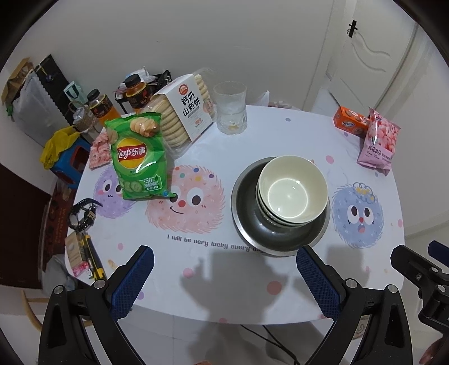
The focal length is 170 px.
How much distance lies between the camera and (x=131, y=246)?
334mm

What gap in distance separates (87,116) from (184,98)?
3.884 feet

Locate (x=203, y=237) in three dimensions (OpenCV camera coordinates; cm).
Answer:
(-4.2, 7.9, 33.5)

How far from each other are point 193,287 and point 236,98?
0.394 meters

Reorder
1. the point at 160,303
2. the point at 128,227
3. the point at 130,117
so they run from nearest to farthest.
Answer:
the point at 130,117, the point at 160,303, the point at 128,227

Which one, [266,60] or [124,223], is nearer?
[124,223]

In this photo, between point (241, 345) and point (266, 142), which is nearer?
point (266, 142)

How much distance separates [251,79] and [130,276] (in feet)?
3.679

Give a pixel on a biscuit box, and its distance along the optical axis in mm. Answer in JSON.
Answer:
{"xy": [184, 112], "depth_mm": 342}

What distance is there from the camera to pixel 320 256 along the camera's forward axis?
0.305 metres

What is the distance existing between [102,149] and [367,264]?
2.524 ft

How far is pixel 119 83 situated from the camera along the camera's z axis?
83.5cm

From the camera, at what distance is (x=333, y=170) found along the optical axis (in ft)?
1.212

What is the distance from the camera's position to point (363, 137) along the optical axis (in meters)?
0.394

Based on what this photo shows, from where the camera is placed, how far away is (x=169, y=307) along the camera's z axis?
0.941 ft

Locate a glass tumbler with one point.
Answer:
[231, 111]

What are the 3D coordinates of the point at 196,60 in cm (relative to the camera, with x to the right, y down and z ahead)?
(-16.7, -78.4, 75.1)

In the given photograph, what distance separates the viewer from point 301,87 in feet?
2.854

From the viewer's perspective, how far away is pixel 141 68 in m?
0.736

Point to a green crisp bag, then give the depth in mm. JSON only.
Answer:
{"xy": [137, 157], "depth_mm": 299}
